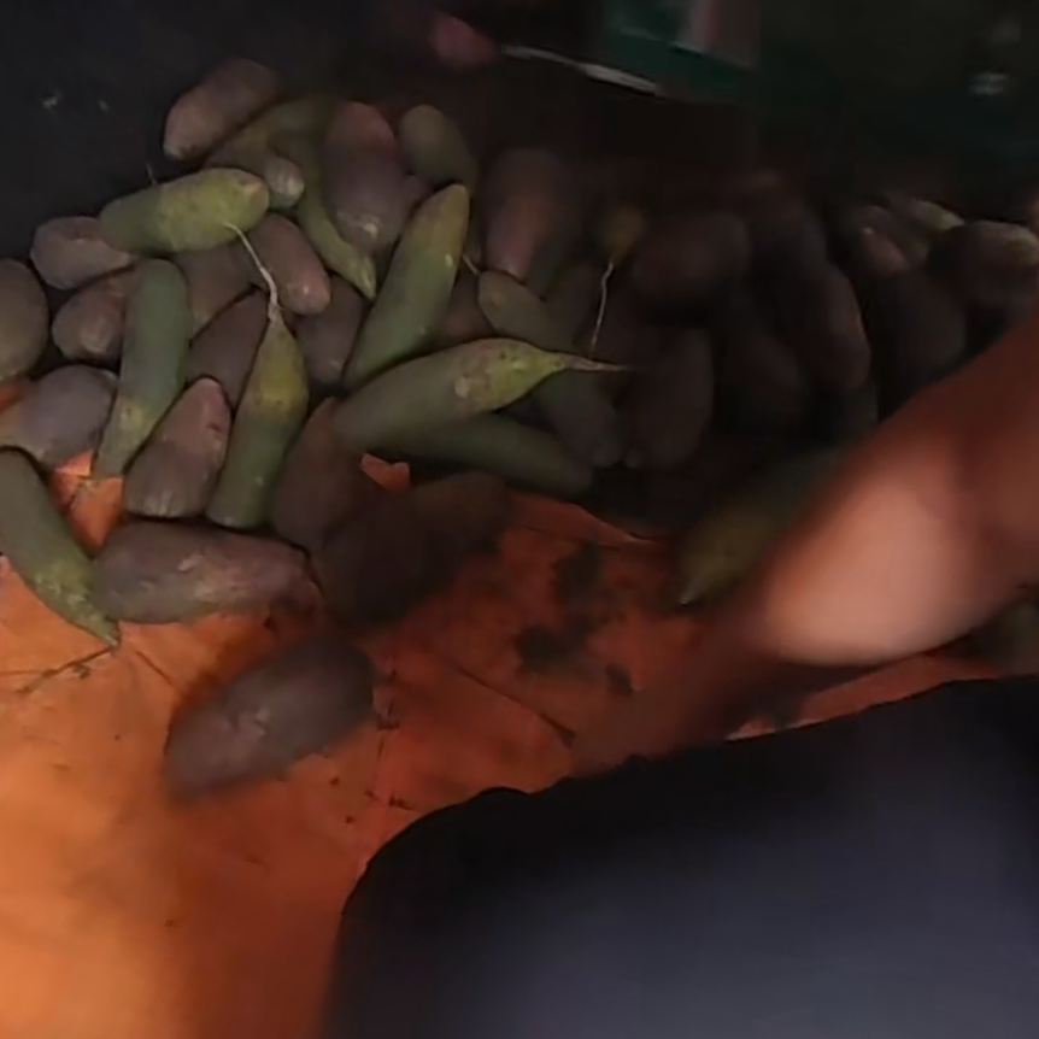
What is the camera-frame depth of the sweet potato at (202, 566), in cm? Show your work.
Edges: (91, 575), (309, 575)
Physical span across the line of sight ≈ 17.2 cm
Apparent span = 309 - 91 = 218 px
Focal length ≈ 910 px
Depth = focal length · physical span / apparent span = 910 · 17.2 / 218 = 71.8 cm
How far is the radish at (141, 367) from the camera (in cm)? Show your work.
Edges: (165, 260), (122, 474)
Physical span across the line of sight ≈ 18.6 cm
Apparent span = √((165 - 122)² + (474 - 260)²) = 218 px
Depth = focal length · physical span / apparent span = 910 · 18.6 / 218 = 77.6 cm
